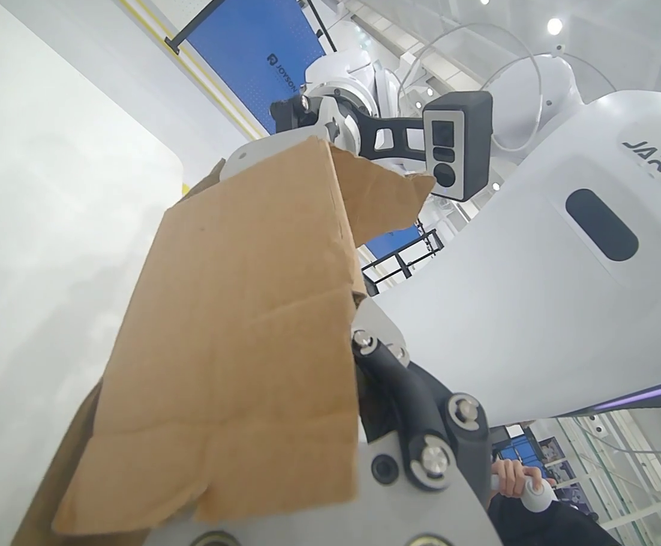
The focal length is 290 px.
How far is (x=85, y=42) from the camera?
142.1 cm

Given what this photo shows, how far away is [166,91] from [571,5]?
4390 mm

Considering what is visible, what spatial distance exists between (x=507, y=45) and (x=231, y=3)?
12.965ft

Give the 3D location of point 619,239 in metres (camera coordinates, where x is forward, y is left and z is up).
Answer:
(0.205, -0.217, 0.025)

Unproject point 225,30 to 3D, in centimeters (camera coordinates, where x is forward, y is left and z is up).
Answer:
(223.2, 87.1, 201.2)

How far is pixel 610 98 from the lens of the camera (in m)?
0.244

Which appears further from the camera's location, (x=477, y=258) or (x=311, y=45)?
(x=311, y=45)

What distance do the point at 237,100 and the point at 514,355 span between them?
10.542ft

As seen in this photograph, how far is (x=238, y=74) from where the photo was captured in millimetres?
2530

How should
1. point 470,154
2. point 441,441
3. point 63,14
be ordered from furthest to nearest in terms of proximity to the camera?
point 63,14 > point 470,154 > point 441,441

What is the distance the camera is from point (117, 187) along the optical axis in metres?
0.386

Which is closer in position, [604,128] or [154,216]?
[604,128]

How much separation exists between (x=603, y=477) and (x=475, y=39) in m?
7.031

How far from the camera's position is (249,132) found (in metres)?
2.960

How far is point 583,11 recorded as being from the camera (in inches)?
110.09

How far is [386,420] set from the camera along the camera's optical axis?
0.236ft

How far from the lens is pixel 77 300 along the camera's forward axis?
275 millimetres

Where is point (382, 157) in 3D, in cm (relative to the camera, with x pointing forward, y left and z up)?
(26.4, -4.8, 10.8)

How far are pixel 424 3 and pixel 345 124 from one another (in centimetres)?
651.3

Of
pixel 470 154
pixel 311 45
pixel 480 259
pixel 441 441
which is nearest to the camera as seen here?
pixel 441 441

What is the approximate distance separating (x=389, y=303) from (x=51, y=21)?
2.184 metres

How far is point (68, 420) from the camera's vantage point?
22.4 centimetres
